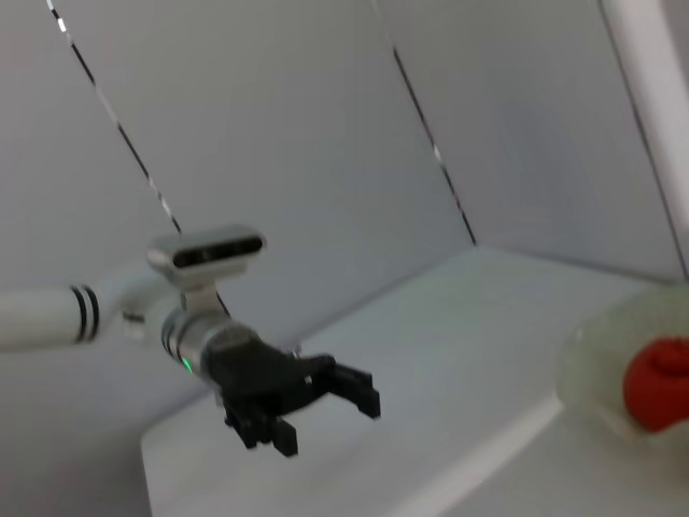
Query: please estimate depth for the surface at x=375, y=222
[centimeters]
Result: about 100.2 cm
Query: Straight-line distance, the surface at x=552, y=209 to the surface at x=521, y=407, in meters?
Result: about 0.331 m
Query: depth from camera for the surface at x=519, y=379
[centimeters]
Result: about 62.8 cm
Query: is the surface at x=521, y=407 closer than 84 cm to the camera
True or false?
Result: true
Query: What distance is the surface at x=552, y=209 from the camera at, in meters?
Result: about 0.836 m
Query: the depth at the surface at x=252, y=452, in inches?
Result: about 27.4 in
